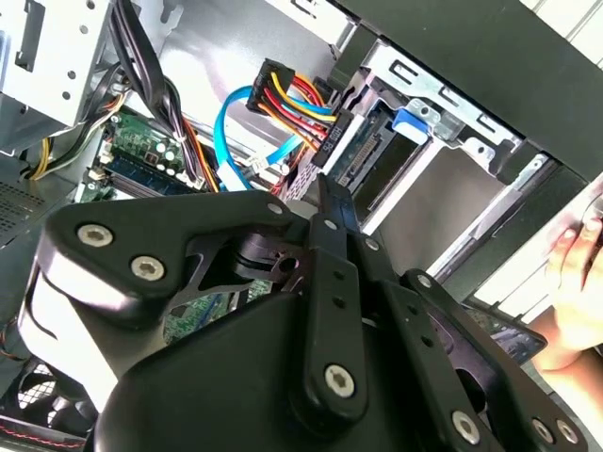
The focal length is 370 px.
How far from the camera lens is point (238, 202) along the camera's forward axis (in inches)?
4.22

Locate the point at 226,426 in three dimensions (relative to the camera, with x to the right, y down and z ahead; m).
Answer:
(-0.011, 0.030, 0.056)

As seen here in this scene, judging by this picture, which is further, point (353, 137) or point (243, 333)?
point (353, 137)

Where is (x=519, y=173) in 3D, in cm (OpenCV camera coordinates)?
(10.3, -2.4, 17.4)

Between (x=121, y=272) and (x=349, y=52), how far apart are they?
0.406 feet

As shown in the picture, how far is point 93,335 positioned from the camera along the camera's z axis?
6.5 centimetres

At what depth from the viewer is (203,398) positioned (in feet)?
0.189

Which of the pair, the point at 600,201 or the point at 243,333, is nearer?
the point at 243,333

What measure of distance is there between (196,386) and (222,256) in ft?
0.176

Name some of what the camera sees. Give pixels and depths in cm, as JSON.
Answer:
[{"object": "disk", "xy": [364, 154], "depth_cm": 18.9}]

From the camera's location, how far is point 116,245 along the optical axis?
0.072 m

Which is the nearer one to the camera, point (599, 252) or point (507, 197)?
point (507, 197)

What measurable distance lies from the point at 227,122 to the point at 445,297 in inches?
10.48

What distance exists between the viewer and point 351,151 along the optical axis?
0.191 m

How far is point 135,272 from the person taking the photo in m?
0.069

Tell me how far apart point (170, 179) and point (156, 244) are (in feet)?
0.893

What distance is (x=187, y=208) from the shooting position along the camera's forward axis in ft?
0.305

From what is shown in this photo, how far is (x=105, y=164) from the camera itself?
314mm
